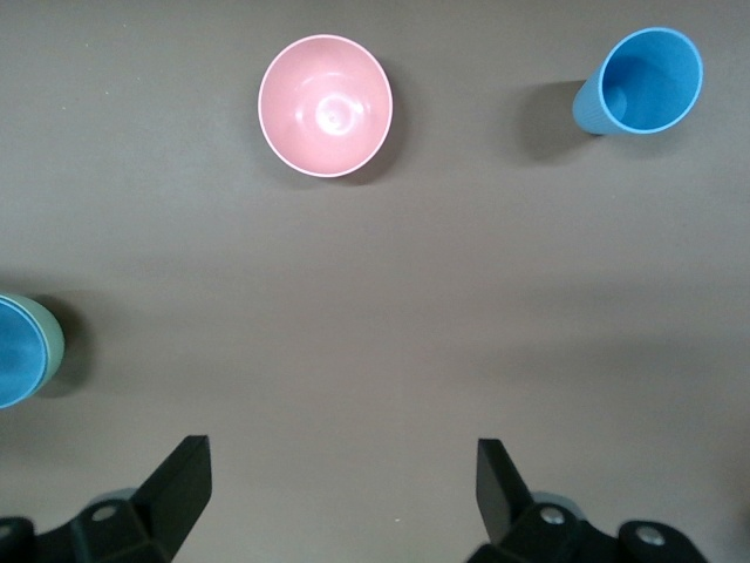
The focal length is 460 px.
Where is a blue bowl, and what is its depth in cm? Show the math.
Position in the image: (14, 352)
Opposite edges: (32, 300), (32, 394)
Span in pixels = 394 - 300 = 94 px
True span ~ 11.2 cm
Distance from the camera = focal length * true span / span in pixels = 460 * 11.2 / 94 = 54.8 cm
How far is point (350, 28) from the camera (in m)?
0.485
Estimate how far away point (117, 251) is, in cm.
55.4
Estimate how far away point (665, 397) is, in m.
0.530
